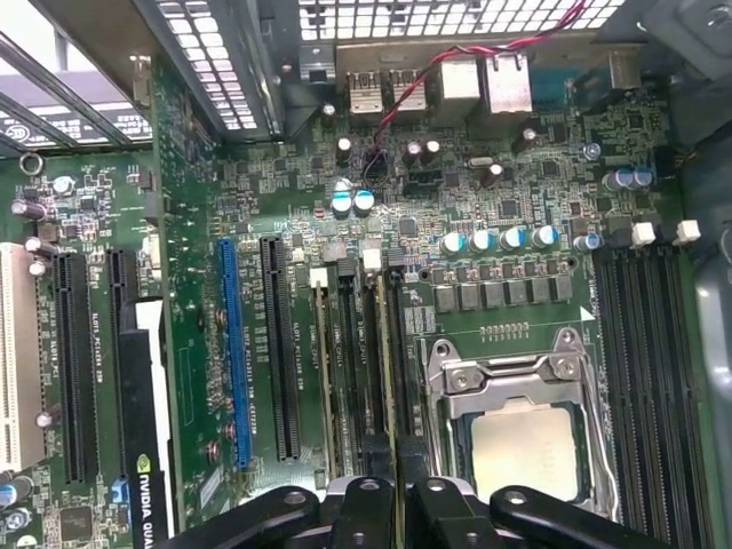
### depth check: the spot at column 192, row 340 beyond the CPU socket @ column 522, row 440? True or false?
false

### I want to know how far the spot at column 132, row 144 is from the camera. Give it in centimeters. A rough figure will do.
It's about 19 centimeters away.

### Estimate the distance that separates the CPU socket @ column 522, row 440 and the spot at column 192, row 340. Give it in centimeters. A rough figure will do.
Around 14 centimeters, point to point.

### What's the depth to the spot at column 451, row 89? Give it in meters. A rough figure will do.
Looks like 0.17 meters.

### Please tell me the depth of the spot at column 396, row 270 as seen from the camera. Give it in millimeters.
Roughly 182 millimeters.

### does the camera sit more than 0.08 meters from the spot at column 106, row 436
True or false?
true

